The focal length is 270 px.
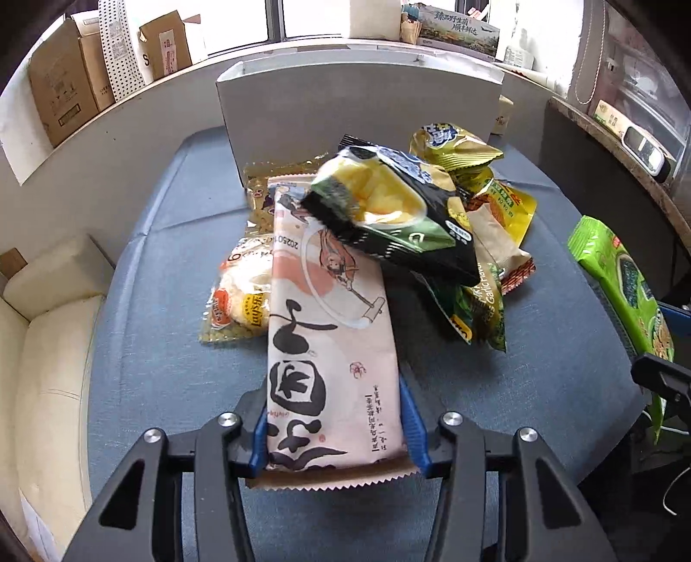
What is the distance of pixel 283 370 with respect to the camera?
0.285ft

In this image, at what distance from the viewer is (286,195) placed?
117mm

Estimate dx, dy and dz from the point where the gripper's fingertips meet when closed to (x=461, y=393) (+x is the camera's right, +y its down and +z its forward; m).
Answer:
(0.072, 0.021, 0.009)

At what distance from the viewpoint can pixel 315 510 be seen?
107 millimetres

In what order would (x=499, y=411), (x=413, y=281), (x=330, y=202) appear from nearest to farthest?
1. (x=330, y=202)
2. (x=499, y=411)
3. (x=413, y=281)

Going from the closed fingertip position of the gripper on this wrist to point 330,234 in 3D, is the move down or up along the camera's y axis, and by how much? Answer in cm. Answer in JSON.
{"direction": "up", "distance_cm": 6.4}

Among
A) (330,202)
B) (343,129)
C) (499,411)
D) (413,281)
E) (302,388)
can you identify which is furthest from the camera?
(343,129)

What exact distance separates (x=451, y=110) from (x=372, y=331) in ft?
0.82

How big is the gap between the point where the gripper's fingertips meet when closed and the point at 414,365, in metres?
0.05

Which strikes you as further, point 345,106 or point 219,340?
point 345,106

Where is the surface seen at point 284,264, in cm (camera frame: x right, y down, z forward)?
(-2.3, -1.4, 10.5)

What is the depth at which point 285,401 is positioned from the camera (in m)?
0.08

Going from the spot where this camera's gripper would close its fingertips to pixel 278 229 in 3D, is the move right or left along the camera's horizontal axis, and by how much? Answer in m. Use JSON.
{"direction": "left", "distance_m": 0.027}

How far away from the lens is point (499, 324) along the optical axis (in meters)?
0.13

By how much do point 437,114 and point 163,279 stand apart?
30.0 cm

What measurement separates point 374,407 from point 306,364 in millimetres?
28

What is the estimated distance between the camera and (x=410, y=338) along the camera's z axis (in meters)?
0.16

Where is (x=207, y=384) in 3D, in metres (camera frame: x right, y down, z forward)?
(-0.083, 0.052, 0.143)

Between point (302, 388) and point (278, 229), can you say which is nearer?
point (302, 388)

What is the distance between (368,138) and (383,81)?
0.207 ft

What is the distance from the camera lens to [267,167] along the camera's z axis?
22.6 cm

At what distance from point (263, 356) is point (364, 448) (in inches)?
3.66

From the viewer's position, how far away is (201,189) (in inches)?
9.91

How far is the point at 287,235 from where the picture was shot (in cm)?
11.1

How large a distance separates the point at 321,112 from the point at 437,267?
0.596ft

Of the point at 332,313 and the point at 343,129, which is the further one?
the point at 343,129

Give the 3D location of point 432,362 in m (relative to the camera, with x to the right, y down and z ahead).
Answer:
(0.055, 0.037, 0.150)
